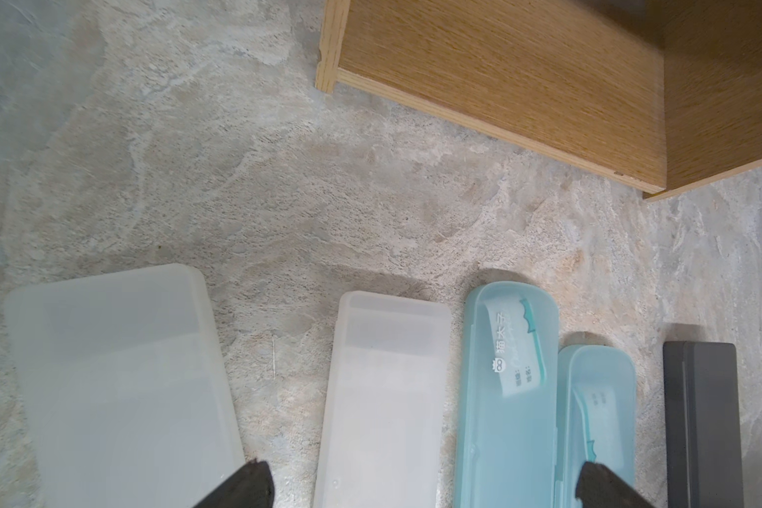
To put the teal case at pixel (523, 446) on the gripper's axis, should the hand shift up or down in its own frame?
Down
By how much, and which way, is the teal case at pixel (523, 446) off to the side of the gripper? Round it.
Right 7 centimetres
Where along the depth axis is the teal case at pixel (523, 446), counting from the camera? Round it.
About 23 centimetres
